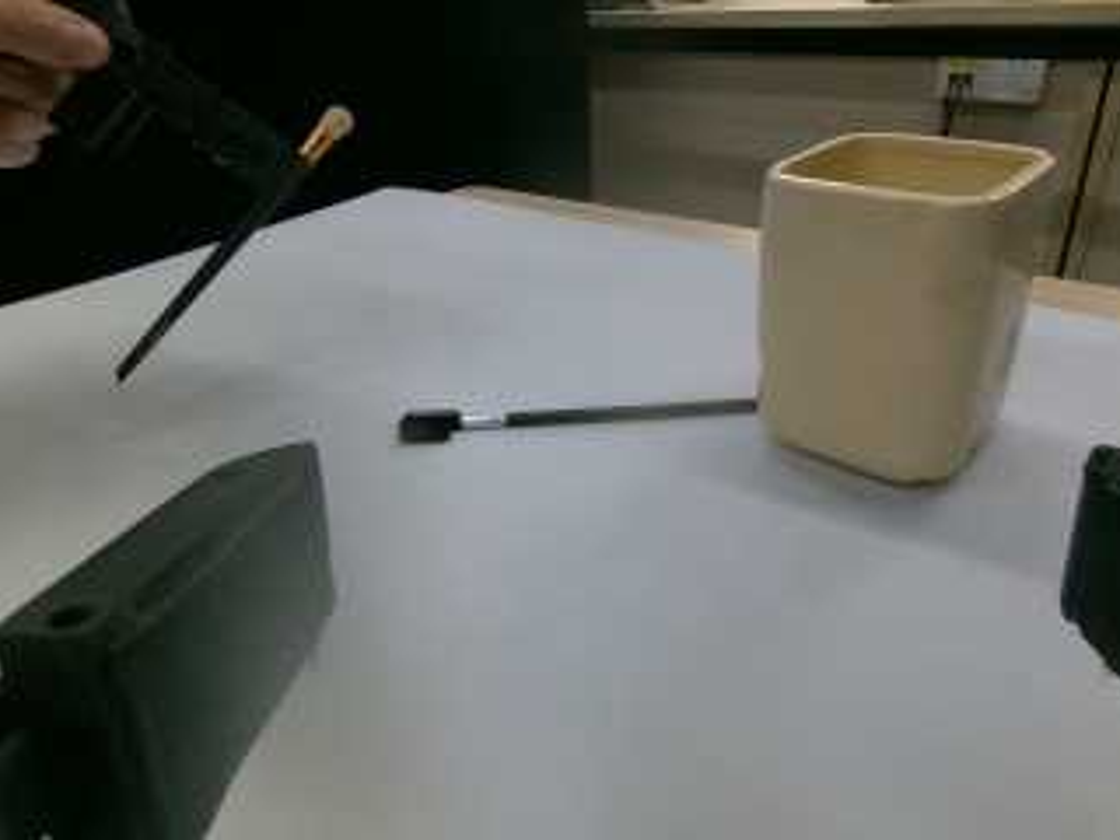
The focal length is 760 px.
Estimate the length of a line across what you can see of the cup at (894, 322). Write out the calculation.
Real size ≈ 13.4 cm
Edges: (879, 476), (914, 138)
Apparent size = √((914 − 879)² + (476 − 138)²) = 340 px
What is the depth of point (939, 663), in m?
0.217
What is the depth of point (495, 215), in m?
0.628
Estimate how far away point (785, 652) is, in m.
0.224
